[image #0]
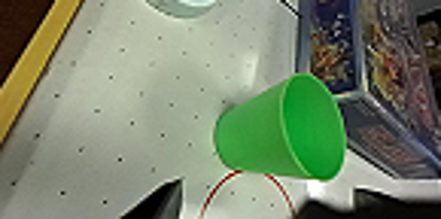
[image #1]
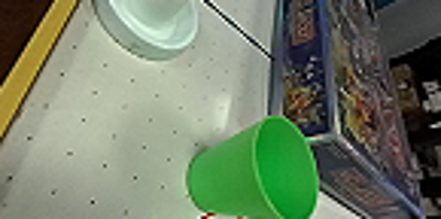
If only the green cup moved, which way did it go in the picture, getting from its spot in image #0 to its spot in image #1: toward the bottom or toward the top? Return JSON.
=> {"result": "toward the bottom"}
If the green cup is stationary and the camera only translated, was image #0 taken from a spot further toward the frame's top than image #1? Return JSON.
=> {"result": "no"}
